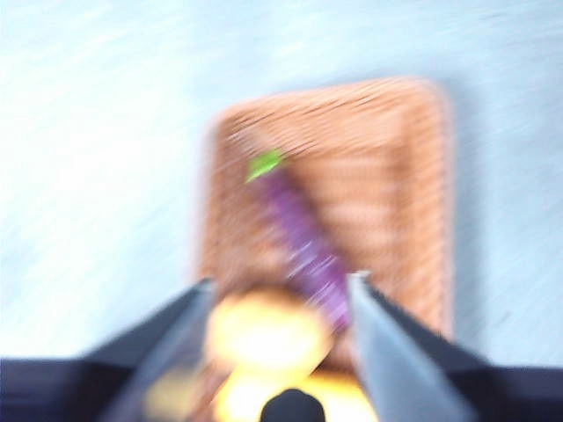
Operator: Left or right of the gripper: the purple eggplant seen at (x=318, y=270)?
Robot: Right.
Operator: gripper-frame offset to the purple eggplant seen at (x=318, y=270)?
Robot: 2.2 centimetres to the right, 7.3 centimetres down and 13.8 centimetres forward.
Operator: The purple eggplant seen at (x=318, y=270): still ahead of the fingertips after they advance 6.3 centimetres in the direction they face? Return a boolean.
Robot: True
